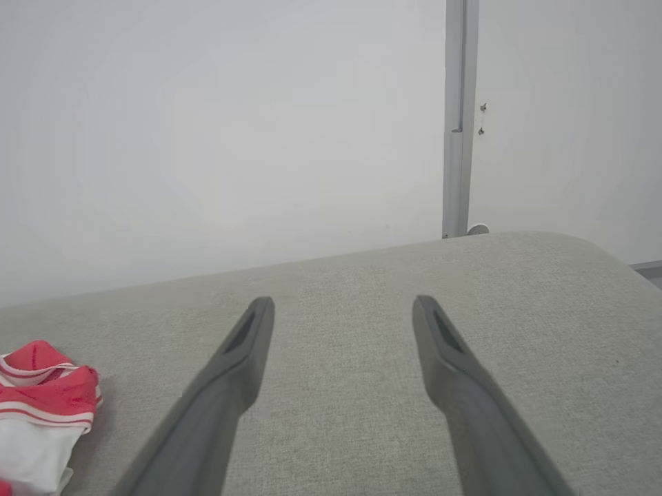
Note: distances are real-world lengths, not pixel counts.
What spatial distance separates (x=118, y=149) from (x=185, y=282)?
9.90 inches

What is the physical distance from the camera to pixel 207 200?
1.893 feet

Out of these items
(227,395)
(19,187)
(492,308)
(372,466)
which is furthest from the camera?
(19,187)

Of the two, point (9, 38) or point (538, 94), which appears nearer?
point (9, 38)

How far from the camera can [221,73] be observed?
19.24 inches

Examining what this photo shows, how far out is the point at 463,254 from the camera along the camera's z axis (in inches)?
16.42

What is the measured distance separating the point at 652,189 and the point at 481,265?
56.3 cm

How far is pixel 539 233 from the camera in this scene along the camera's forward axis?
17.87 inches

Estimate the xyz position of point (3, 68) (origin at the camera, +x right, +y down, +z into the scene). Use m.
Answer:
(-0.462, -0.253, 0.463)

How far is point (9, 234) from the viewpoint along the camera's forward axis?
1.905 feet

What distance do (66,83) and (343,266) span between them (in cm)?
47.3

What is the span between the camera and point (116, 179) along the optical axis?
0.549 meters

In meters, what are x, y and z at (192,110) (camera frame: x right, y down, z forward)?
(-0.206, -0.205, 0.509)

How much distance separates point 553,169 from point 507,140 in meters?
0.116

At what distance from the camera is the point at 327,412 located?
25.0cm

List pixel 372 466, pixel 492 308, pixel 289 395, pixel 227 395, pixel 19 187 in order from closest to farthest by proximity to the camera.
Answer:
pixel 227 395
pixel 372 466
pixel 289 395
pixel 492 308
pixel 19 187

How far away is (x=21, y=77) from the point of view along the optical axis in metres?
0.471

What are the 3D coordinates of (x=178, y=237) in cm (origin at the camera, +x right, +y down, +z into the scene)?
(-26.8, -1.9, 60.4)

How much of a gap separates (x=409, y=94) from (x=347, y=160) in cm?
13.7

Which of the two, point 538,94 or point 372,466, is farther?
point 538,94

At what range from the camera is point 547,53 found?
1.774 feet

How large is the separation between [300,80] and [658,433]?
0.534 metres

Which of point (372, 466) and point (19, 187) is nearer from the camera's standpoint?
point (372, 466)
